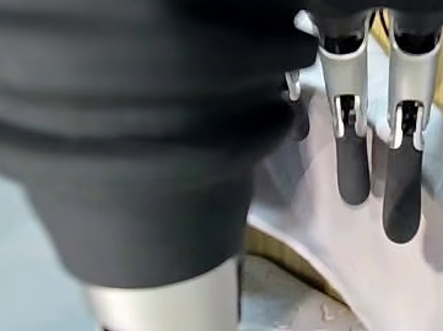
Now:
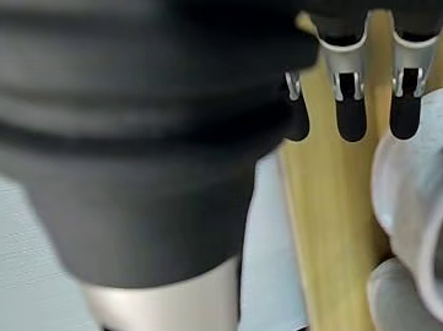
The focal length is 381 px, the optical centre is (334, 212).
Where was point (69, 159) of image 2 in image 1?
on the gripper
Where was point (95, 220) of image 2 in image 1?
on the gripper
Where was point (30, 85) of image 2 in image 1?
on the gripper
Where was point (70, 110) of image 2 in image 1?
on the gripper
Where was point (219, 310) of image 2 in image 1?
on the gripper
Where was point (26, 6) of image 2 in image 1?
on the gripper
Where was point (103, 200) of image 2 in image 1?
on the gripper
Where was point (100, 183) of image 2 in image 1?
on the gripper
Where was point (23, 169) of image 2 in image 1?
on the gripper
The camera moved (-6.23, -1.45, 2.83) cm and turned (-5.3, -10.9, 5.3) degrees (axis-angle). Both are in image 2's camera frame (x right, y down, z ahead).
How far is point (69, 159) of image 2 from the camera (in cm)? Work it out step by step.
In image 1: it moves with the camera, so can't triangulate
Estimated depth ≈ 4.7 cm
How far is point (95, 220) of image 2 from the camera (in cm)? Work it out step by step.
In image 1: it moves with the camera, so can't triangulate
Estimated depth ≈ 5.3 cm
